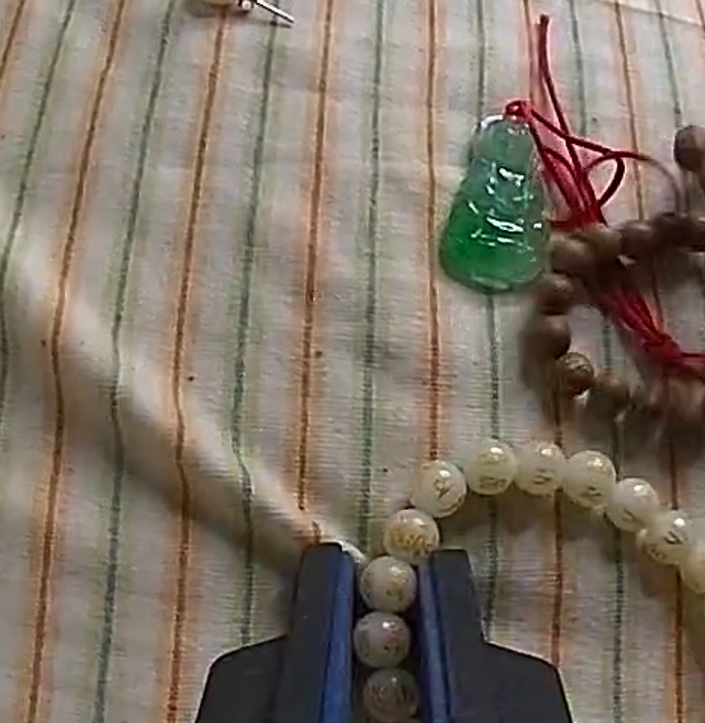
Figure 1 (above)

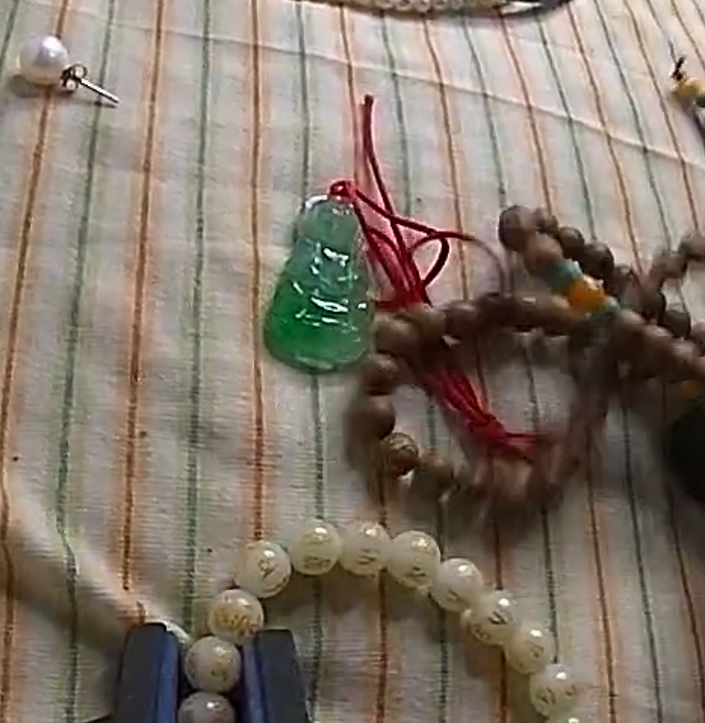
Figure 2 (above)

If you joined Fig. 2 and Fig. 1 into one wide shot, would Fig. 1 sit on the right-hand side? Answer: no
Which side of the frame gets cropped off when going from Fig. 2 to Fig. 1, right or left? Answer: right
